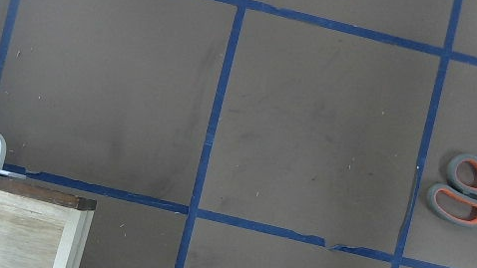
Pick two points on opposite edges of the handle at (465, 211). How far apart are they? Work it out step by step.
Actual size ≈ 3.3 cm
Edge pixels: (460, 225), (471, 198)
Apparent size = √((471 - 460)² + (225 - 198)²) = 29 px
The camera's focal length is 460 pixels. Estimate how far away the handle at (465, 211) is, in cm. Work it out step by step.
Depth = focal length × actual size / apparent size = 460 × 3.3 / 29 = 52.3 cm
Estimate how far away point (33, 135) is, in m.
0.510
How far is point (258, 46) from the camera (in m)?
0.512
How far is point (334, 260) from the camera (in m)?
0.522
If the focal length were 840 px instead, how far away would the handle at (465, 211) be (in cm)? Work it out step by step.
Depth = focal length × actual size / apparent size = 840 × 3.3 / 29 = 95.6 cm
